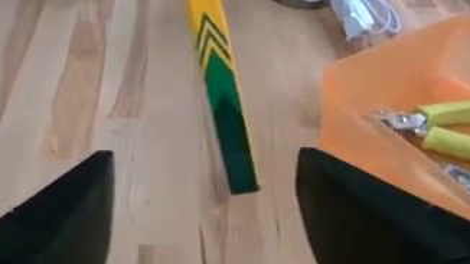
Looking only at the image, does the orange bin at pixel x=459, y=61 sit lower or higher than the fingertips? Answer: Higher.
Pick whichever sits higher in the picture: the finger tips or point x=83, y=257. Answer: The finger tips.
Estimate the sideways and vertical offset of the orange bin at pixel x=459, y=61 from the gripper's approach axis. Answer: 0.259 m to the right, 0.070 m down.
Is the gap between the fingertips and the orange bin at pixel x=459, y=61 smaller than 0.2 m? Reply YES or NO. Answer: NO.
